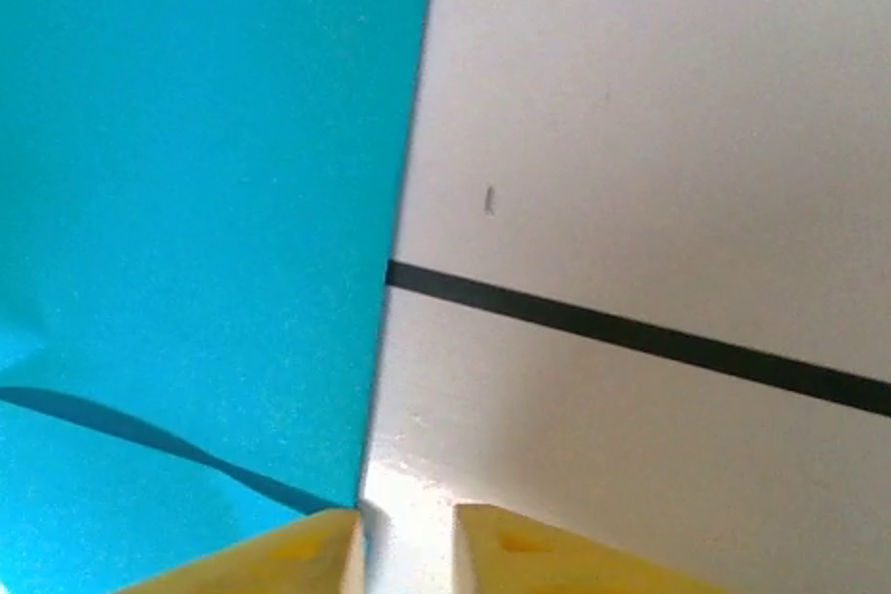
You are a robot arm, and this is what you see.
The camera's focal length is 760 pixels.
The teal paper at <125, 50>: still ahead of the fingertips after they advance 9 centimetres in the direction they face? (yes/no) no
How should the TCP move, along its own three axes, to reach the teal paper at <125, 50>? left 4.8 centimetres / up 4.8 centimetres / forward 6.5 centimetres
